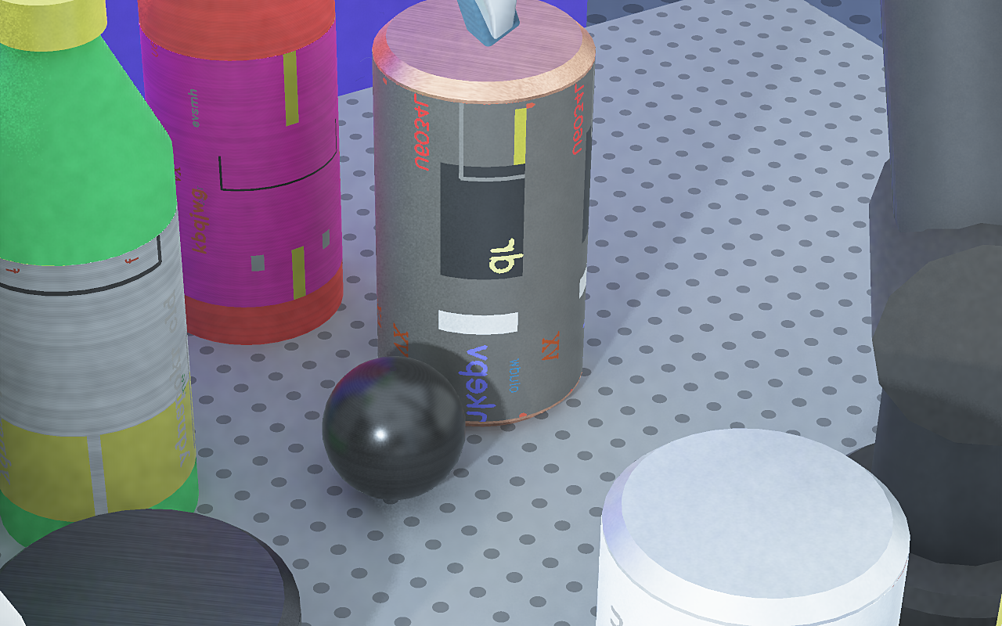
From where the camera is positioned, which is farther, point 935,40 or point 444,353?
point 444,353

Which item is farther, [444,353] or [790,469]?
[444,353]

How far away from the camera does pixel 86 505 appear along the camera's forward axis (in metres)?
0.65

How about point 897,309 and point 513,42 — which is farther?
point 513,42

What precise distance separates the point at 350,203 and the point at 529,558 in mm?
208

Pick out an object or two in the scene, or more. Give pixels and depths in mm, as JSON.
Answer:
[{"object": "ball", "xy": [394, 428], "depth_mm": 657}]

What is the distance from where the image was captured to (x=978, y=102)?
1.747ft

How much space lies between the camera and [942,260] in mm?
546

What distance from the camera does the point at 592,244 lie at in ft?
2.64

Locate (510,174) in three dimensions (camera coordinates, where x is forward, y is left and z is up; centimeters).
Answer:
(66.1, -0.3, 4.0)

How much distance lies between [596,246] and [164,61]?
180mm

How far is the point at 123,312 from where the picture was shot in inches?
24.24

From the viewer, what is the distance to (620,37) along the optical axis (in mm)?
939

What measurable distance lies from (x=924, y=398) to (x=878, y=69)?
1.225ft

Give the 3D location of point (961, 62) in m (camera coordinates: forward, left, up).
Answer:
(0.528, -0.107, 0.058)

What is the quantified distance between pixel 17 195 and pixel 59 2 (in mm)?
52

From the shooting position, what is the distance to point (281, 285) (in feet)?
2.43

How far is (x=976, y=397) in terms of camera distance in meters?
0.57
